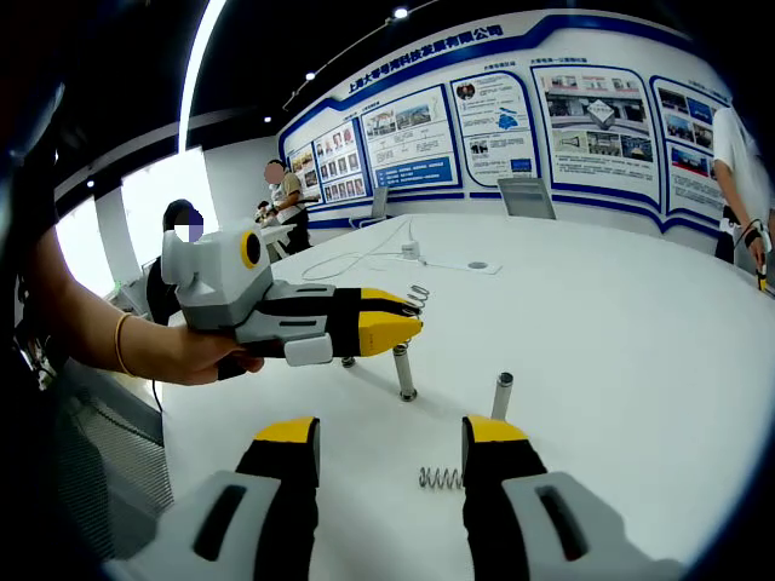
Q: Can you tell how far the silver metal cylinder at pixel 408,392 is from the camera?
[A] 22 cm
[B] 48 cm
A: A
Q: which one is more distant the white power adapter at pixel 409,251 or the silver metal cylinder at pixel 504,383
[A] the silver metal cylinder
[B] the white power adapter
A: B
